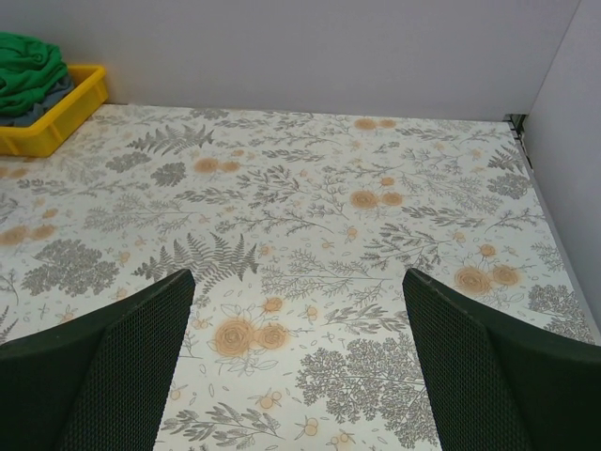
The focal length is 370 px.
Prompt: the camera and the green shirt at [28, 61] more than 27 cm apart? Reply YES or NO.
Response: YES.

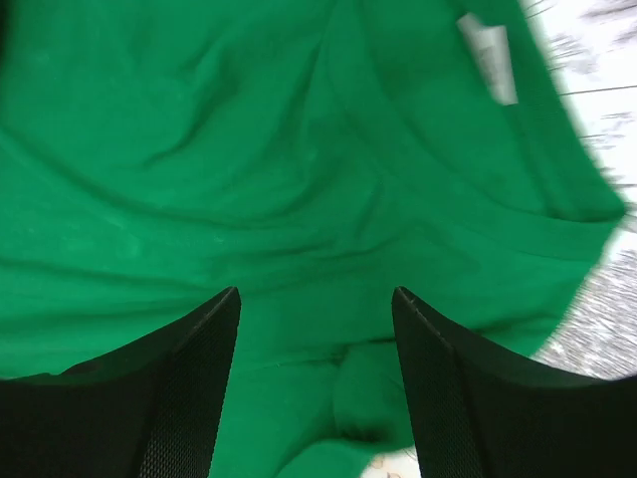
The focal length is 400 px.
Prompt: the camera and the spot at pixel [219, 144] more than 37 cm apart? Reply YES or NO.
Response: NO.

